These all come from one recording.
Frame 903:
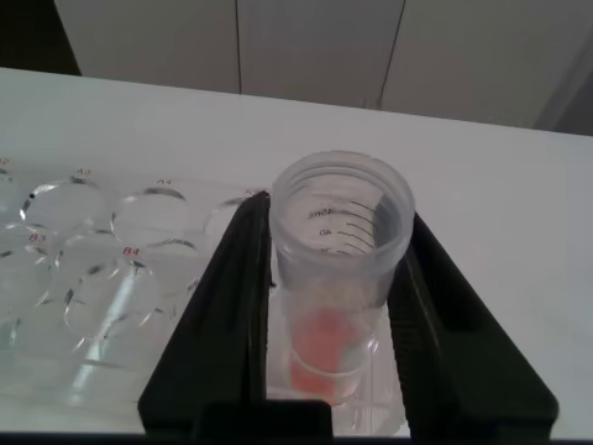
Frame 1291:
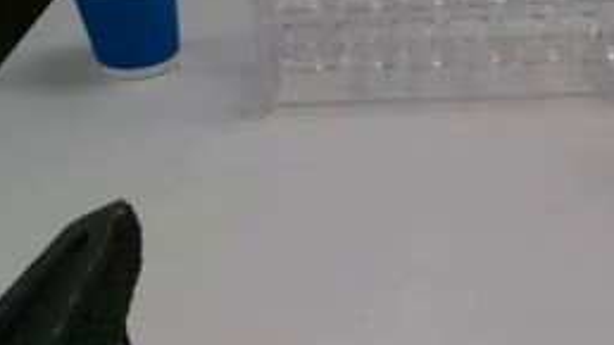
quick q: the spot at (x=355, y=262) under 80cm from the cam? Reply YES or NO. YES
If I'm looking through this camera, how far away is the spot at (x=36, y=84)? 55.5cm
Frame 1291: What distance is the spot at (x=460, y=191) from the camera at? 41.5cm
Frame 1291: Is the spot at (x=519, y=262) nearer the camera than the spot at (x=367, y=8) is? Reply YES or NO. YES
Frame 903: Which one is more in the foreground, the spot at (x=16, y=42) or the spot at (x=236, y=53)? the spot at (x=236, y=53)
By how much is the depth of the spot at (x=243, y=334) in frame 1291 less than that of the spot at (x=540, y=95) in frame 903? 45.4cm
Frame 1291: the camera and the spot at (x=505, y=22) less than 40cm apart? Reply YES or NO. NO
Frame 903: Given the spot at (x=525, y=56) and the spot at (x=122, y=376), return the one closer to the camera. the spot at (x=122, y=376)
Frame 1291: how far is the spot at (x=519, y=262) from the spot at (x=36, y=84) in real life 36.1cm
